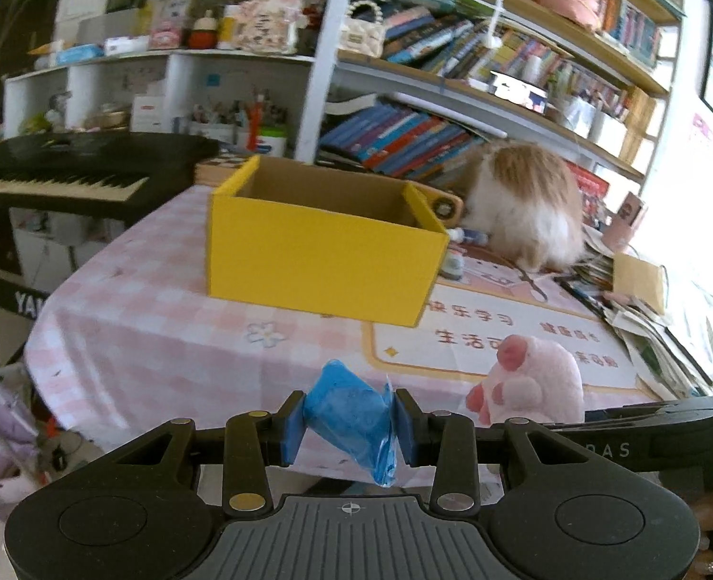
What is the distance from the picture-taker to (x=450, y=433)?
85 mm

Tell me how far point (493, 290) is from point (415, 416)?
49.3 centimetres

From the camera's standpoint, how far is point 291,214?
1.047 feet

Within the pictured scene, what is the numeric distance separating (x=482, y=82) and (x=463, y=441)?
34.42 inches

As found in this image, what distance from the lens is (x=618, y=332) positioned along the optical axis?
0.517 metres

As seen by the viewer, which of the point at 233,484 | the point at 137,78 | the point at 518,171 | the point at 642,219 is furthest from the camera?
the point at 137,78

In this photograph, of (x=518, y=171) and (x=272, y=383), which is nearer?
(x=272, y=383)

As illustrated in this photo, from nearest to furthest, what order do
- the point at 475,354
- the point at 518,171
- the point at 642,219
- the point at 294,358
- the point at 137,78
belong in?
the point at 294,358 < the point at 475,354 < the point at 518,171 < the point at 642,219 < the point at 137,78

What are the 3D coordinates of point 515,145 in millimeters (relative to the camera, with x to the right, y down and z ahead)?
(313, -288, 613)

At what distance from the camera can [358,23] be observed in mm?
630

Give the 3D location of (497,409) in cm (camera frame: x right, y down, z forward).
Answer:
(8.8, 7.3, 19.9)

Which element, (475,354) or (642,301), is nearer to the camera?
(475,354)

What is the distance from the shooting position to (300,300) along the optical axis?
1.220 ft

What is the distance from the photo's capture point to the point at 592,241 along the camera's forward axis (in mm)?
728

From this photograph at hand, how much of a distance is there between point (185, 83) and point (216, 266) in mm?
806

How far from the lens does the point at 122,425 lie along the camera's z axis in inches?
15.50

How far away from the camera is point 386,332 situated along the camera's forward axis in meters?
0.384

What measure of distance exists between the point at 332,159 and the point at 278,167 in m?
0.366

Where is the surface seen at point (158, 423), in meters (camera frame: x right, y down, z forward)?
(-0.247, 0.162, 0.370)

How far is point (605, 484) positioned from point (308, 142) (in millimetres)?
823

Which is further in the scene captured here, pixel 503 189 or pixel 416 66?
pixel 416 66

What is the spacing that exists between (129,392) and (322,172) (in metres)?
0.396

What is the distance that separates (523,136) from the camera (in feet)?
2.928
